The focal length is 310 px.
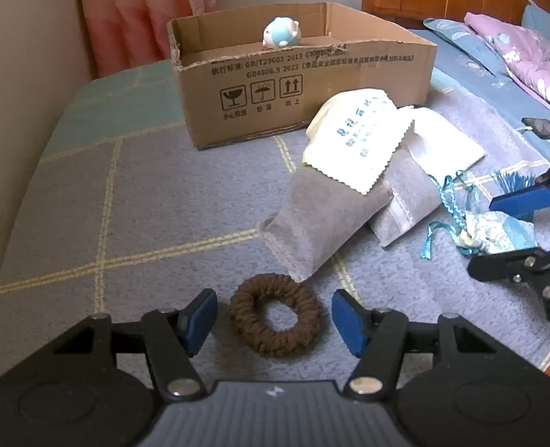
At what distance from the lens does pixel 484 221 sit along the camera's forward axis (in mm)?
174

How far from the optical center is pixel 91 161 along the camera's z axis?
0.257 metres

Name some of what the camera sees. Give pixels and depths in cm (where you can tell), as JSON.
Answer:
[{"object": "bed", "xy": [154, 201], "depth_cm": 22.0}, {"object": "open cardboard box", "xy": [303, 80], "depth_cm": 23.8}, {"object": "brown knitted ring", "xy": [276, 320]}, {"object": "small blue-and-white toy", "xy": [281, 32], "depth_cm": 34.5}]

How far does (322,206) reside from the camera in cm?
17.9

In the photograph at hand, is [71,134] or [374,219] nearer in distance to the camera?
[374,219]

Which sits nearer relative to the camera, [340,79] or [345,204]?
[345,204]

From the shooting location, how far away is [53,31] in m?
0.344

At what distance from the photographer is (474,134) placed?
277 millimetres

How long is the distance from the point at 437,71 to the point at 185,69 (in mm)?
399

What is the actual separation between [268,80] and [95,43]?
58.3 cm

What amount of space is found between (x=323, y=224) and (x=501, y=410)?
5.51 inches

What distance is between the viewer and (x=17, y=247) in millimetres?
192

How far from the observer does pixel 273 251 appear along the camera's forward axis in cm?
17.5

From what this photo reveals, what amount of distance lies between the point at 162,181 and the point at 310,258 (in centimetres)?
13.8

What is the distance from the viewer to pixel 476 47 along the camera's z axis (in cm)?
76.6

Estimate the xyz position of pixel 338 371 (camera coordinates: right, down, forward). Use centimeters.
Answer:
(3.2, 7.4, 14.1)

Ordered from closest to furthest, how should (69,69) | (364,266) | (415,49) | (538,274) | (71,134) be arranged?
(538,274)
(364,266)
(415,49)
(71,134)
(69,69)

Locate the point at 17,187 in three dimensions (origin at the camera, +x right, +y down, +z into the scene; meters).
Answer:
(-0.268, -0.037, 0.239)
